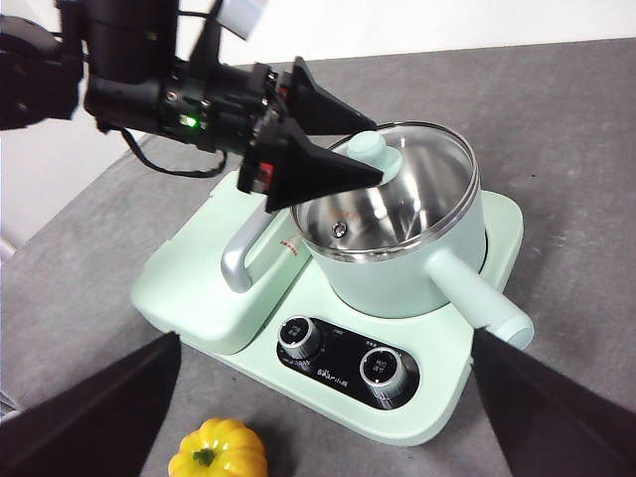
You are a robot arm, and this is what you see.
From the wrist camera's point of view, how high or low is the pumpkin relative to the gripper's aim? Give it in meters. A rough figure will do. down: 0.22
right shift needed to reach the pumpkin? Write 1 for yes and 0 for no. 0
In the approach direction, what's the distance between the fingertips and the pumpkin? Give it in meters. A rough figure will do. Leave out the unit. 0.18
